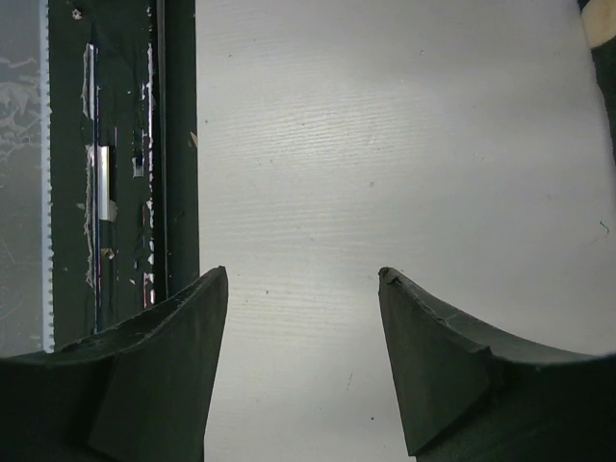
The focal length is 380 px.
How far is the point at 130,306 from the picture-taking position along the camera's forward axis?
344 millimetres

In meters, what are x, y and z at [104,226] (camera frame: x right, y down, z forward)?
(-0.191, -0.005, 0.350)

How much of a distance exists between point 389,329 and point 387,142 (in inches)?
7.52

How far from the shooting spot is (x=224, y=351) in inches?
12.70

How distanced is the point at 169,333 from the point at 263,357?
0.24 meters

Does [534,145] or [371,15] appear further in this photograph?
[371,15]

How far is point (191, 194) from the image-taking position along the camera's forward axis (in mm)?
341

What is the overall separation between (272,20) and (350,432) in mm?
342

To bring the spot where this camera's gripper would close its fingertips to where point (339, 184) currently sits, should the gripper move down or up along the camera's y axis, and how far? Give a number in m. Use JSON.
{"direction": "up", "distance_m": 0.055}

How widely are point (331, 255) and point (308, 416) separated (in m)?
0.13

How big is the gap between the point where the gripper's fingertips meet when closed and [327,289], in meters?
0.15

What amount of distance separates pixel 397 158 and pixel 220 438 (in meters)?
0.28

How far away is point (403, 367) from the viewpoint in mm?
113

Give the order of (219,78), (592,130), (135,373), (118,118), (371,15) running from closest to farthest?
1. (135,373)
2. (592,130)
3. (371,15)
4. (219,78)
5. (118,118)

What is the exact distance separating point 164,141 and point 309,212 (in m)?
0.16

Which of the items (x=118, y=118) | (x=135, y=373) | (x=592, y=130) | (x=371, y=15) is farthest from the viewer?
(x=118, y=118)

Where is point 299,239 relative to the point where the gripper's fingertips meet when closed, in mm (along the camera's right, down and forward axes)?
(-5, -11, 157)

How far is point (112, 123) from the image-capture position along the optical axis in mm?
349

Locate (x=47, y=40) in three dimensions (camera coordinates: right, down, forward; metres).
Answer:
(-0.257, -0.189, 0.367)

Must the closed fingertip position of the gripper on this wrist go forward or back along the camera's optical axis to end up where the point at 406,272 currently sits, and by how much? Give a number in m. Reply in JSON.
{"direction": "forward", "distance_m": 0.135}

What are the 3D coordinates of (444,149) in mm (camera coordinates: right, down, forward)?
(101, -61, 278)

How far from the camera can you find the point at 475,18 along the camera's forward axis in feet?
0.90

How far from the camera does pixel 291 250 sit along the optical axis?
0.31 metres

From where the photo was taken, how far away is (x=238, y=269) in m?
0.32

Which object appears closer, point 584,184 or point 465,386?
point 465,386

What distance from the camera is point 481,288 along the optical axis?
271 mm

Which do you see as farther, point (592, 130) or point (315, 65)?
point (315, 65)
